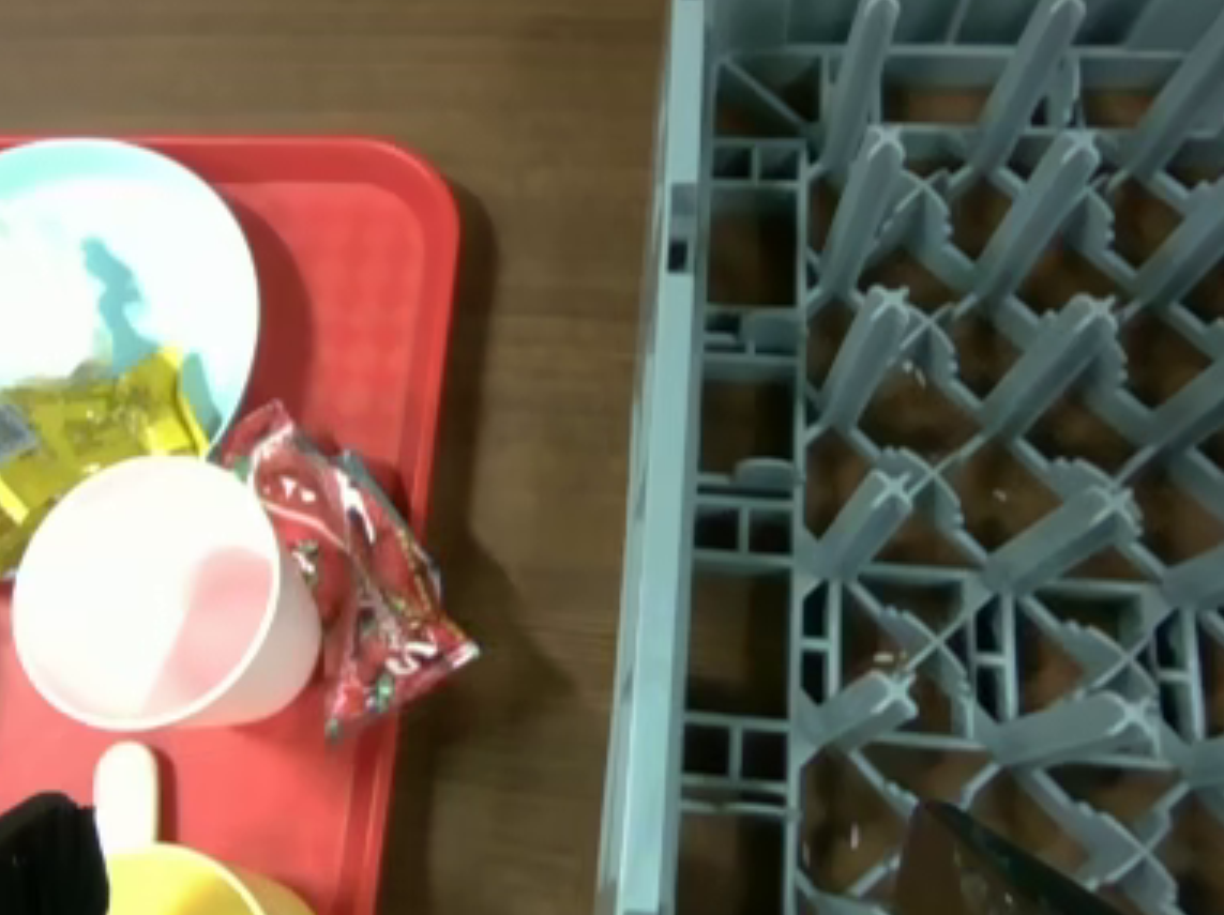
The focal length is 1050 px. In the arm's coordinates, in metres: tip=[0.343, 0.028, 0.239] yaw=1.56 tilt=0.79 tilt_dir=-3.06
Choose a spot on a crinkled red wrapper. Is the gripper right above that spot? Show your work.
Crinkled red wrapper: at (354, 582)
Going straight down, the gripper lands at: (567, 857)
Offset right in the picture ≈ -0.063 m
Offset up in the picture ≈ 0.080 m
Picture right, in the arm's axes = (cos(yaw), sin(yaw)) = (cos(1.56), sin(1.56)) = (0.011, 1.000)
Picture up, in the arm's axes = (-sin(yaw), cos(yaw)) = (-1.000, 0.011)
Move = offset right * picture right + offset up * picture up = -0.063 * (0.011, 1.000) + 0.080 * (-1.000, 0.011) = (-0.081, -0.062) m
New position = tip + move = (0.343, 0.028) + (-0.081, -0.062) = (0.262, -0.034) m
Distance to move = sqrt((-0.081)^2 + (-0.062)^2) = 0.102 m
Lined up (within 0.02 m)? 0.102 >= 0.02, so no
